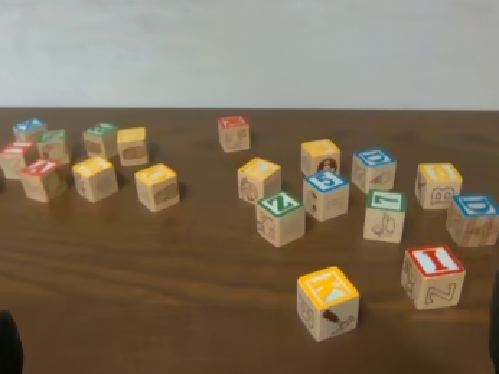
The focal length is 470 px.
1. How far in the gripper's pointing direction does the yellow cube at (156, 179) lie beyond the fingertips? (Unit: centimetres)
about 31.1cm
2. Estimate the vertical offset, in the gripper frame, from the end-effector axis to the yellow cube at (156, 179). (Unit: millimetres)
down by 107mm
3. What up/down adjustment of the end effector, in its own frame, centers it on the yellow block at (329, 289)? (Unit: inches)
down by 4.6in
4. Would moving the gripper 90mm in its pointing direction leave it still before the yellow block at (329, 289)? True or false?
true
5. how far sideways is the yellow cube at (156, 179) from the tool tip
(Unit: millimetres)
left by 83mm
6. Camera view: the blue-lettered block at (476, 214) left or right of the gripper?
right
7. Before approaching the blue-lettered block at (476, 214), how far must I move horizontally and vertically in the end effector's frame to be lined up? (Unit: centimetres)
right by 17.5cm, down by 10.3cm
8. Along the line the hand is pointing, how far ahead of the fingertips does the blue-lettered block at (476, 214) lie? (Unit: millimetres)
about 243mm
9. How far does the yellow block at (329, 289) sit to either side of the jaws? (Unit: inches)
right by 2.0in
